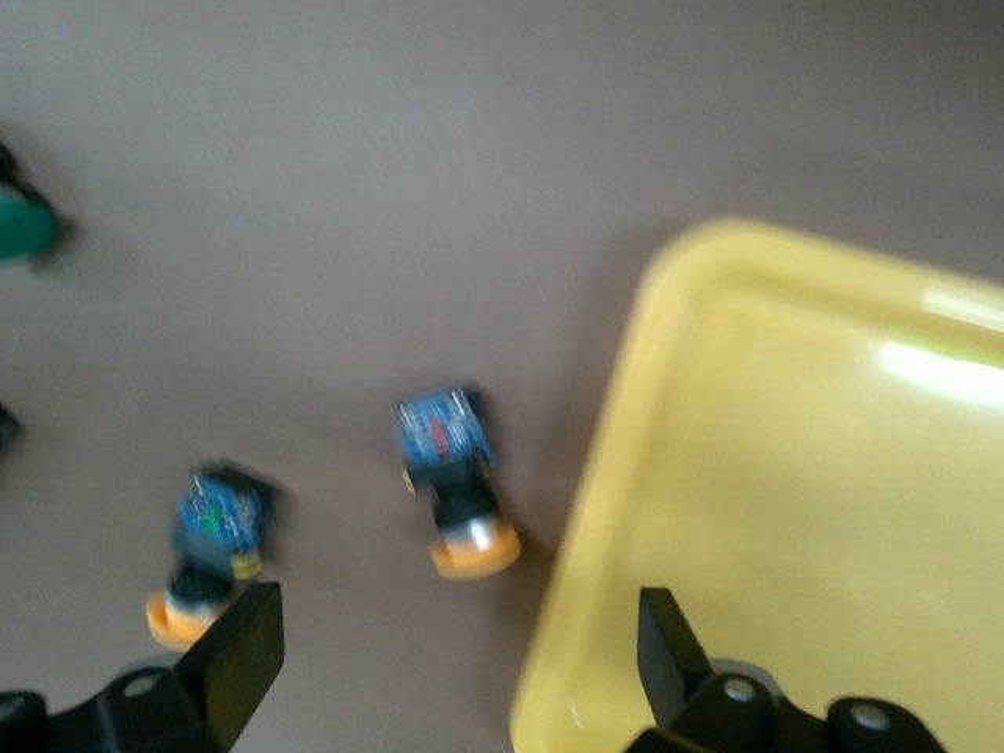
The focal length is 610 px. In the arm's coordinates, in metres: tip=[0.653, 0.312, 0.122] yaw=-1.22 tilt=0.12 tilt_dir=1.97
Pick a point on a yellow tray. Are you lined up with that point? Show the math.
Yellow tray: at (796, 463)
Where the gripper would land: (512, 477)
Gap right in the image ≈ 0.125 m
Gap up in the image ≈ 0.009 m
Image right, in the arm's axes = (cos(yaw), sin(yaw)) = (cos(-1.22), sin(-1.22)) = (0.344, -0.939)
Image up, in the arm's axes = (-sin(yaw), cos(yaw)) = (0.939, 0.344)
Move = gap right × image right + gap up × image up = 0.125 × (0.344, -0.939) + 0.009 × (0.939, 0.344) = (0.051, -0.114) m
Target = tip + move = (0.653, 0.312) + (0.051, -0.114) = (0.704, 0.198) m
Distance to move = √(0.051² + (-0.114)²) = 0.125 m
Lined up (within 0.02 m)? 0.125 ≥ 0.02, so no
